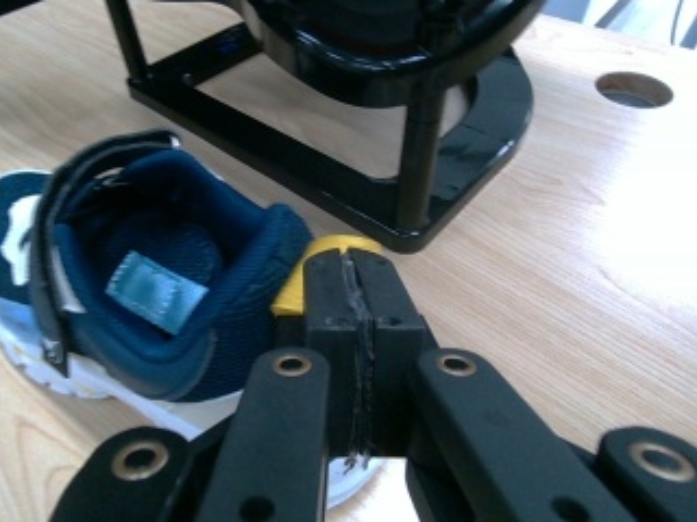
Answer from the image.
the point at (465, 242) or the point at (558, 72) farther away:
The point at (558, 72).
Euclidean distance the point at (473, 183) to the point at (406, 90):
104 mm.
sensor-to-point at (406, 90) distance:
184 mm.
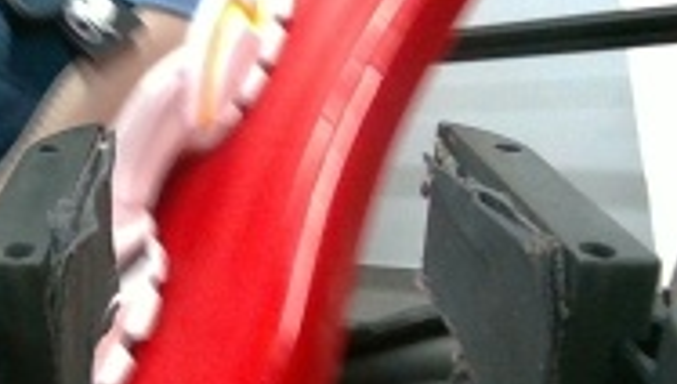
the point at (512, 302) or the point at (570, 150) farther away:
The point at (570, 150).
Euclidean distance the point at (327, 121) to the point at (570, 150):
1571 mm.
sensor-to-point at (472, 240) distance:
94 mm.
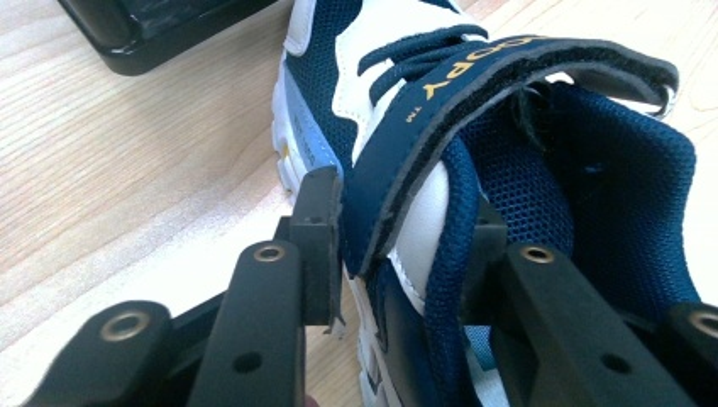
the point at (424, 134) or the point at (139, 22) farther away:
The point at (139, 22).
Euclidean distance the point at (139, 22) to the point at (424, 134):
156 mm.
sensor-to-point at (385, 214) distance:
70 mm.
